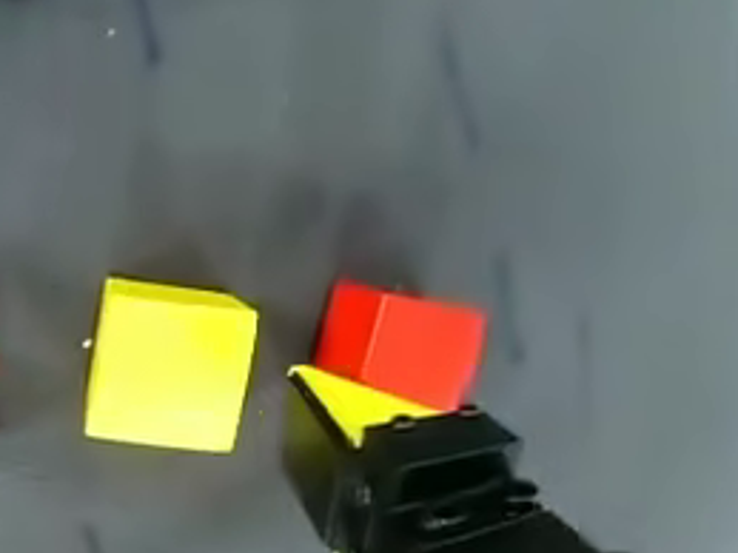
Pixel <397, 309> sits 12.9 centimetres from the camera.
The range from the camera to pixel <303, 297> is 15.2 centimetres.
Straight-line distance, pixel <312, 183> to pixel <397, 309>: 4.2 centimetres.
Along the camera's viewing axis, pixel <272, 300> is 14.9 centimetres out.
